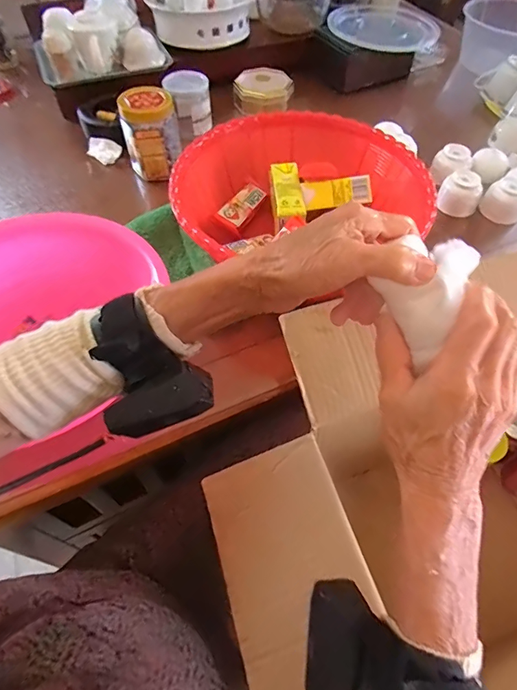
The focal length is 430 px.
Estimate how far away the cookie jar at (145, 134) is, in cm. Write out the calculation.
Edges: (141, 86), (161, 181)
Real size ~ 16.9 cm
Size in the image = sqrt((161 - 141)**2 + (181 - 86)**2) = 97 px
Depth = focal length * real size / size in the image = 430 * 16.9 / 97 = 74.9 cm
